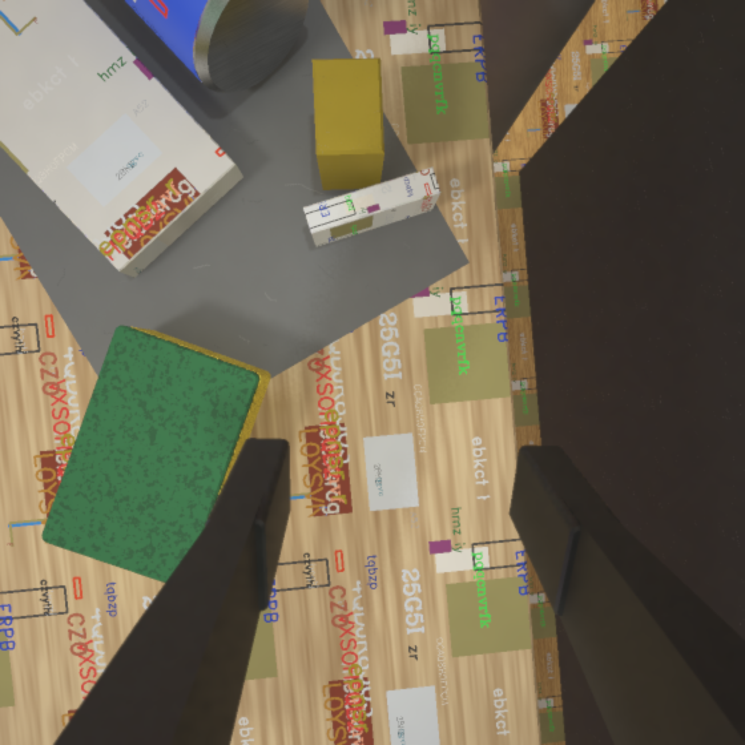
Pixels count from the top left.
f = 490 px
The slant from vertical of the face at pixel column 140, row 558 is 90°.
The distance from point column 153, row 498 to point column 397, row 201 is 194 mm.
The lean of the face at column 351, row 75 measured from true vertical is 90°.
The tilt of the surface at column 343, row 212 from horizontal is 0°.
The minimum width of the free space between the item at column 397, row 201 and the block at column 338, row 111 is 7 mm.
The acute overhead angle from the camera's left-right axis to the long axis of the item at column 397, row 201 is 18°.
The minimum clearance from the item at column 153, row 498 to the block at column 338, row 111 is 108 mm.
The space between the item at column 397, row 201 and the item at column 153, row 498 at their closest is 76 mm.
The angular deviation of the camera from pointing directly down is 2°.
